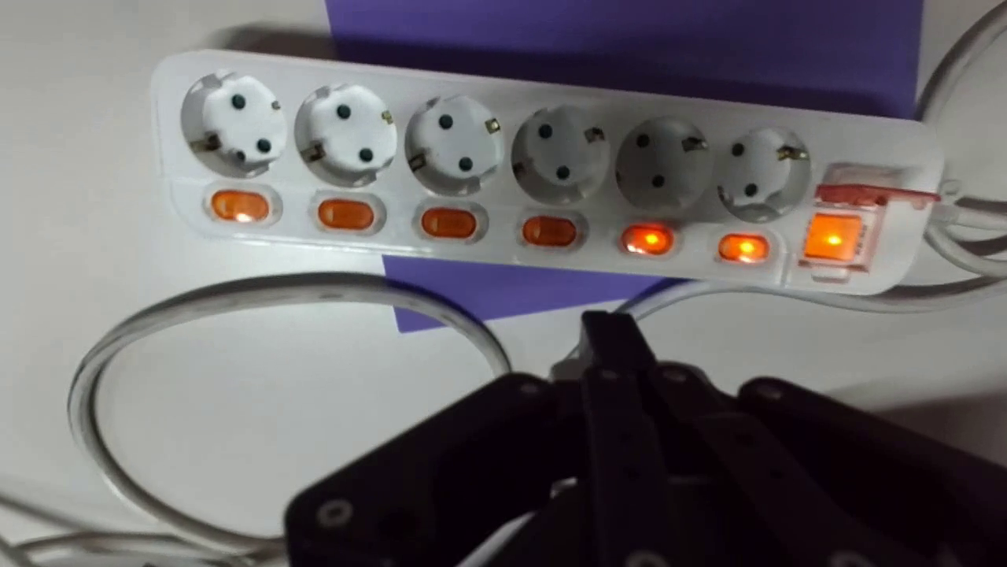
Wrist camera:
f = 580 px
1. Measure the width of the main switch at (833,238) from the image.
24 millimeters
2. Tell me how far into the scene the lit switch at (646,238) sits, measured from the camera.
242 millimeters
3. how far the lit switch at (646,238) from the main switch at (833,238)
81 millimeters
